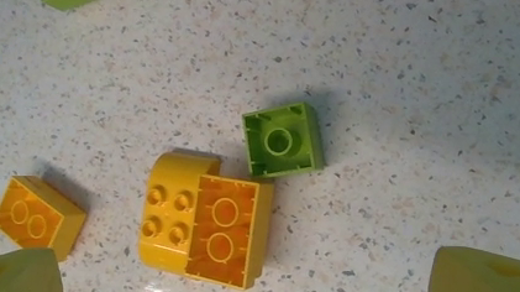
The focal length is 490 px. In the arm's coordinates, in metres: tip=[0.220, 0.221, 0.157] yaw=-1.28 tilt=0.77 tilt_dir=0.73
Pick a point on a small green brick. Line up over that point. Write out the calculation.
Small green brick: pixel (282, 135)
Spot straight below the gripper: (364, 228)
Gap right in the picture ~ -0.034 m
Gap up in the picture ~ 0.045 m
Picture right, in the arm's axes = (cos(yaw), sin(yaw)) = (cos(-1.28), sin(-1.28)) = (0.287, -0.958)
Picture up, in the arm's axes = (-sin(yaw), cos(yaw)) = (0.958, 0.287)
Move = gap right * picture right + gap up * picture up = -0.034 * (0.287, -0.958) + 0.045 * (0.958, 0.287) = (0.033, 0.045) m
Goal = tip + move = (0.220, 0.221) + (0.033, 0.045) = (0.253, 0.266) m
Distance to move = sqrt(0.033**2 + 0.045**2) = 0.056 m
Lined up before the move (within 0.02 m)? 0.056 >= 0.02, so no
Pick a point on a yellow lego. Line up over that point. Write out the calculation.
Yellow lego: pixel (35, 215)
Spot straight below the gripper: (364, 228)
Gap right in the picture ~ -0.182 m
Gap up in the picture ~ 0.006 m
Picture right, in the arm's axes = (cos(yaw), sin(yaw)) = (cos(-1.28), sin(-1.28)) = (0.287, -0.958)
Picture up, in the arm's axes = (-sin(yaw), cos(yaw)) = (0.958, 0.287)
Move = gap right * picture right + gap up * picture up = -0.182 * (0.287, -0.958) + 0.006 * (0.958, 0.287) = (-0.046, 0.176) m
Goal = tip + move = (0.220, 0.221) + (-0.046, 0.176) = (0.174, 0.397) m
Distance to move = sqrt((-0.046)**2 + 0.176**2) = 0.182 m
Lined up before the move (within 0.02 m)? 0.182 >= 0.02, so no
